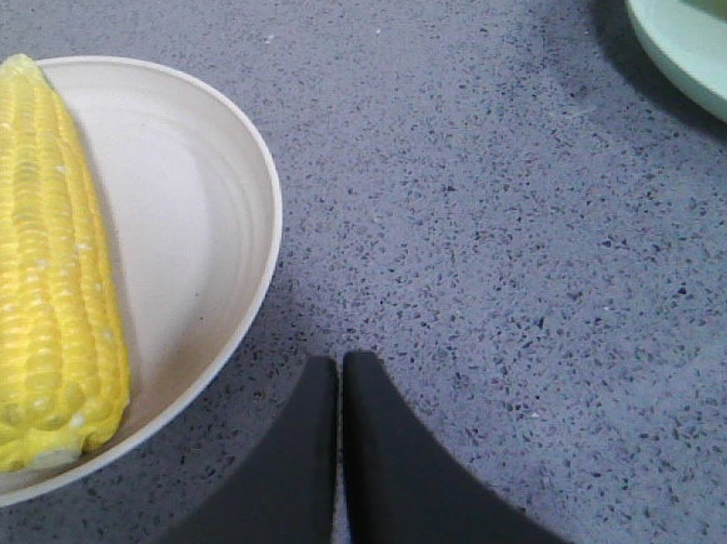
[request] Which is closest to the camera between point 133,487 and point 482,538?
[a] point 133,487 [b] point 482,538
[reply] b
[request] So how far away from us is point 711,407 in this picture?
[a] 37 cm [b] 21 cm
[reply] b
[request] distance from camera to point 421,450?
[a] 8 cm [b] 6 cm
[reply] a
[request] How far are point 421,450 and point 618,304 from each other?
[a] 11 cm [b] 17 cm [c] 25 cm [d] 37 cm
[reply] b
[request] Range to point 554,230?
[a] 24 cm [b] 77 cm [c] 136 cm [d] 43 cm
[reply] a
